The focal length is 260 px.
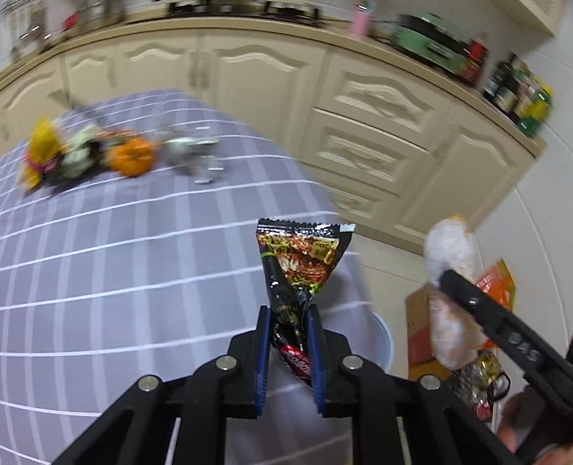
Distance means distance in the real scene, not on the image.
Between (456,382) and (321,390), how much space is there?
30.40 inches

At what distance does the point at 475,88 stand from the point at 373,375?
4.009 feet

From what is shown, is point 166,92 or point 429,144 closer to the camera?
point 166,92

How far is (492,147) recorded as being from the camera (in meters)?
0.624

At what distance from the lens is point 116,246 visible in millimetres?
152

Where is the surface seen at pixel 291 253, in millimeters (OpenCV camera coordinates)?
(3, 10, 125)

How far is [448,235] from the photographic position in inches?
6.36

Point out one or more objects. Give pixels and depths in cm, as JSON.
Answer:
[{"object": "grey checked worktop", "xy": [77, 263], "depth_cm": 13.7}, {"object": "black snack wrapper", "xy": [303, 263], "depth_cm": 12.3}]

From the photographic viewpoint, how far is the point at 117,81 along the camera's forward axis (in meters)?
0.734

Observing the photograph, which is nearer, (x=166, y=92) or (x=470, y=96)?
(x=166, y=92)

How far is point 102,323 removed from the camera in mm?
118

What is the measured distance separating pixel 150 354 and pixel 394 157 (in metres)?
0.878

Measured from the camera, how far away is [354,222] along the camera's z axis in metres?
1.091

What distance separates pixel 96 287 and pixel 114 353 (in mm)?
48

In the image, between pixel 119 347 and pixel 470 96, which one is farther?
pixel 470 96

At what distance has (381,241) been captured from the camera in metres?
1.141

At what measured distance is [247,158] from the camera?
228mm

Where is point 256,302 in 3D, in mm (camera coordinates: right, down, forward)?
(-18, 41, 147)
